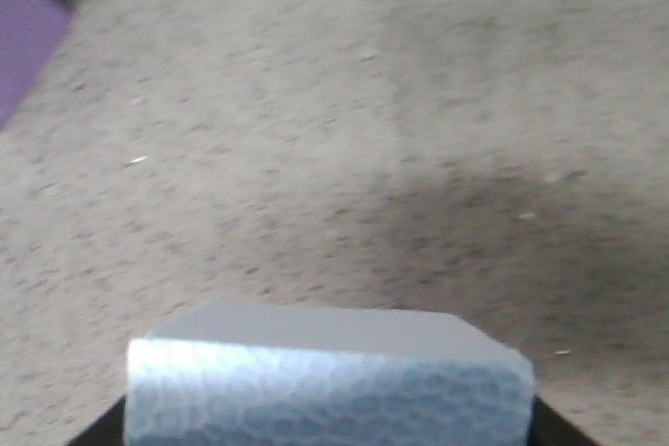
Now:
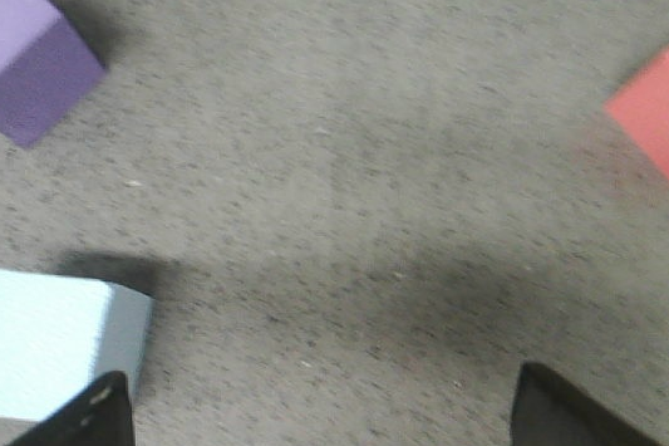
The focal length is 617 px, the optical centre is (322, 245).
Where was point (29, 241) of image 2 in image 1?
[26, 251]
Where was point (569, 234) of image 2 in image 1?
out of view
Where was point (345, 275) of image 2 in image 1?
[432, 252]
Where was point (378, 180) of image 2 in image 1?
[464, 111]
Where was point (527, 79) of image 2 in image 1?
out of view
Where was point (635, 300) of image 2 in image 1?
out of view
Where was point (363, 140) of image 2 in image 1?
[436, 54]
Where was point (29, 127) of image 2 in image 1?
out of view
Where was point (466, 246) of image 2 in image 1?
[605, 192]
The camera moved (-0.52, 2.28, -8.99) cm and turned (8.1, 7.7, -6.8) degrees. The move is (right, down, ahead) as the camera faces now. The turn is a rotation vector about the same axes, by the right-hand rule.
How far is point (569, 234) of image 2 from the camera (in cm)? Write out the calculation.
Match in image 1: out of view, so can't triangulate
Depth: about 32.5 cm
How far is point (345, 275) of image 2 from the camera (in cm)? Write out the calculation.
Match in image 1: (432, 252)
Lens distortion: small
With the camera's turn undone = (432, 252) rotated by (-8.1, -7.7, 6.8) degrees = (342, 347)
Disparity in y = 347 - 275 = 72 px
Pixels from centre = 347 - 245 = 102 px
Depth = (focal length * move down - pixels from centre * move ahead) / disparity = (617 * 2.28 - 102 * (-8.99)) / 72 = (1406.76 - (-916.98)) / 72 = 2323.74 / 72 = 32.3 cm
